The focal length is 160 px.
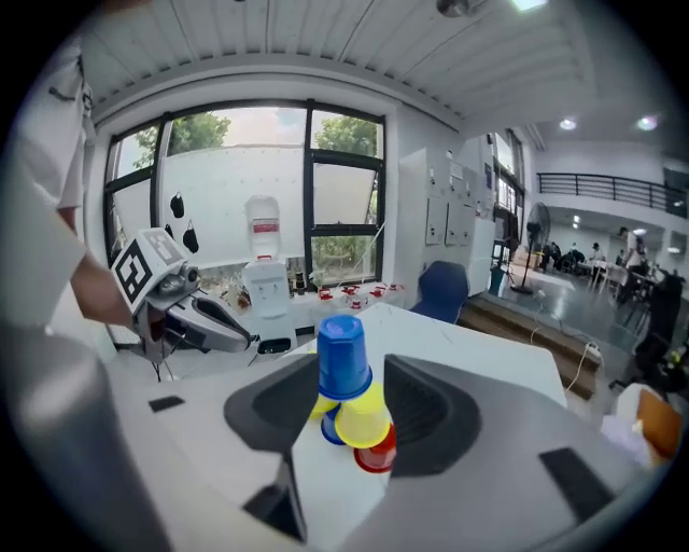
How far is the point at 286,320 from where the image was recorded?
1278 mm

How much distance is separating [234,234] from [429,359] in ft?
6.28

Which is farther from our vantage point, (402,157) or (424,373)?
(402,157)

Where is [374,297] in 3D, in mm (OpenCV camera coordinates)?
(223, 206, 1489)

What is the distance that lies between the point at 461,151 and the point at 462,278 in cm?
217.7

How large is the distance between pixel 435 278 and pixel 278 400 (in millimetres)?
1506

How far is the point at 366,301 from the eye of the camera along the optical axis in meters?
1.31

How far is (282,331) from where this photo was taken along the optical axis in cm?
128.0

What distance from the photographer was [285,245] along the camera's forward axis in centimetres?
168.1

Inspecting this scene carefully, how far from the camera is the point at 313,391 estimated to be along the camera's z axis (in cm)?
9.1

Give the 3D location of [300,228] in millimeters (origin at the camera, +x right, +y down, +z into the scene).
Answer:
(-535, -508, 1690)

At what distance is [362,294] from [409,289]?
20.28 inches

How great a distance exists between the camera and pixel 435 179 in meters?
1.28

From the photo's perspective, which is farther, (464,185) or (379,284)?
(379,284)

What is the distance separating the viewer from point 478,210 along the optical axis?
1667mm

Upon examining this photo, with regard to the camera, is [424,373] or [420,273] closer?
[424,373]

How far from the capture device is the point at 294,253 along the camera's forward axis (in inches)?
68.13
